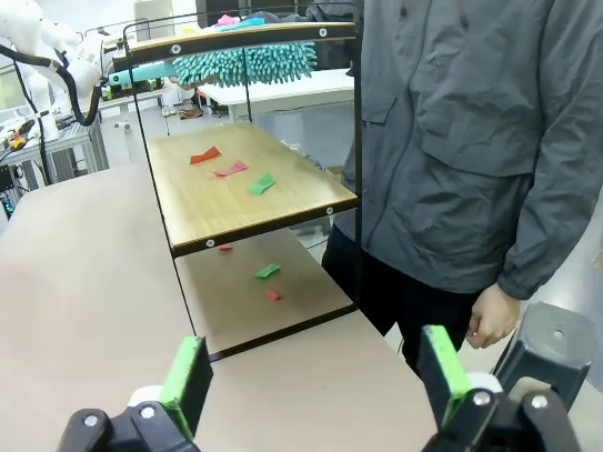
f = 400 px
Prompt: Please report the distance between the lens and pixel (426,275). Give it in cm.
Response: 56.5 centimetres from the camera.

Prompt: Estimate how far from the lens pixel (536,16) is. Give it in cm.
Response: The depth is 34.5 centimetres.

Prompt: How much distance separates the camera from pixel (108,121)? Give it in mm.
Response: Close to 3310 millimetres.

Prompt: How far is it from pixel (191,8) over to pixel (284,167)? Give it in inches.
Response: ~244.1 inches

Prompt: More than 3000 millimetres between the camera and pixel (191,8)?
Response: yes

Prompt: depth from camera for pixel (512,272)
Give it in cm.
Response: 44.3 centimetres, roughly.

